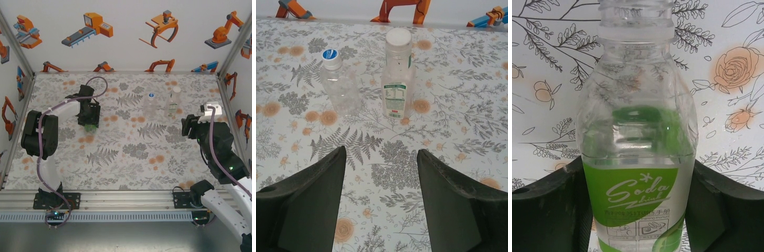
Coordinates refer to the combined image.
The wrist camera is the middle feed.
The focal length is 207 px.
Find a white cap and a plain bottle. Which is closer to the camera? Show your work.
White cap: at (398, 37), depth ≈ 29.8 cm
Plain bottle: at (339, 86), depth ≈ 38.5 cm
Comparison: 29.8 < 38.5
Closer: white cap
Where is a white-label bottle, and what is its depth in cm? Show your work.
Pixel: (397, 79)
Edge pixels: (382, 73), (414, 73)
Size in the image = 414 - 382 = 32 px
Actual size ≈ 5.6 cm
Depth = focal length × actual size / size in the image = 207 × 5.6 / 32 = 36.2 cm
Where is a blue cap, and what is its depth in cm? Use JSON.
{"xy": [330, 54], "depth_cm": 34.5}
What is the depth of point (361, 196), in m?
0.393
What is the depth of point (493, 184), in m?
0.392
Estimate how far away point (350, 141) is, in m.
0.448
